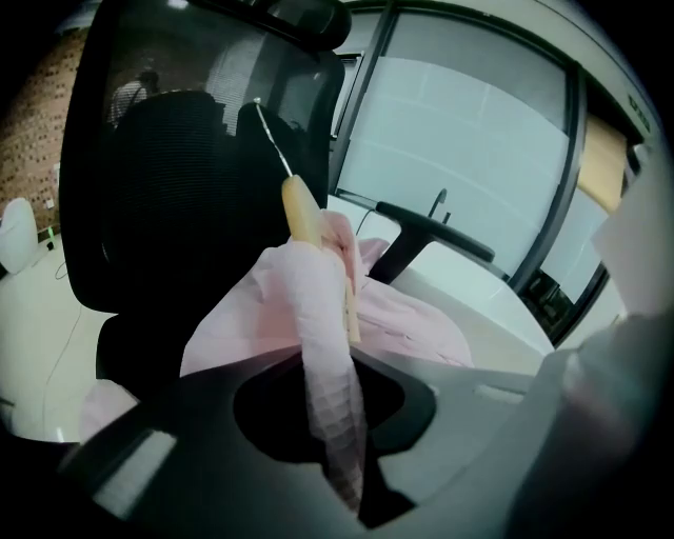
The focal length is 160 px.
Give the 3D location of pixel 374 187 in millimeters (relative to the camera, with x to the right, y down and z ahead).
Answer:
(316, -596, 1116)

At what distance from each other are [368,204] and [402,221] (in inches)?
38.38

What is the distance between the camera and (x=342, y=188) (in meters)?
1.239

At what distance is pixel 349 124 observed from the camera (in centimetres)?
95.4

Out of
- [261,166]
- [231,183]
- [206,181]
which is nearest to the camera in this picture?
[206,181]

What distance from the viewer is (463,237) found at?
24.6 centimetres

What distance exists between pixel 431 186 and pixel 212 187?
1.206 metres

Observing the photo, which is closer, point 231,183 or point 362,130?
point 231,183

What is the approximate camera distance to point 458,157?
2.489 feet

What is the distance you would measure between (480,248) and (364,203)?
3.521 feet

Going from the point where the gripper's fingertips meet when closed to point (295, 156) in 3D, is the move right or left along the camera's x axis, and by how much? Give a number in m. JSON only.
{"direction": "left", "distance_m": 0.079}

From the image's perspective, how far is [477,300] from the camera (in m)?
0.713

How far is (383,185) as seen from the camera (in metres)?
1.077

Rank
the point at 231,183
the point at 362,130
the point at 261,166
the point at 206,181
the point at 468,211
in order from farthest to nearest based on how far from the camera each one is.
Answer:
1. the point at 362,130
2. the point at 468,211
3. the point at 261,166
4. the point at 231,183
5. the point at 206,181

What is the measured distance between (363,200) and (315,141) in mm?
986

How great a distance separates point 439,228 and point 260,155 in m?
0.343

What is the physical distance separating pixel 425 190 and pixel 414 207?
14.9 cm

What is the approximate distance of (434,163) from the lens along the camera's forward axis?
0.853 meters

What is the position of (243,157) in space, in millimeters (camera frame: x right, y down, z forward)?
(-137, -168, 199)

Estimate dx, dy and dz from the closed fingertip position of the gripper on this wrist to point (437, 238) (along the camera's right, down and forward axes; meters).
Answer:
(0.193, -0.107, 0.162)

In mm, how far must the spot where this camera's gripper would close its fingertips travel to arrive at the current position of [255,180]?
264

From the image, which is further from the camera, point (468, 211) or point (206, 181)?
point (468, 211)

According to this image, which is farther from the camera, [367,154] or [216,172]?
[367,154]

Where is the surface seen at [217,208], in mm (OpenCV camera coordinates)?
(-171, -86, 200)

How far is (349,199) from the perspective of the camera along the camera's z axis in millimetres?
1247

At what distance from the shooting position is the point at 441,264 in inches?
31.48

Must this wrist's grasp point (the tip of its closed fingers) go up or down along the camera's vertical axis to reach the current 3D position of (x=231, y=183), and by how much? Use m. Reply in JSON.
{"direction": "up", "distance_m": 0.179}
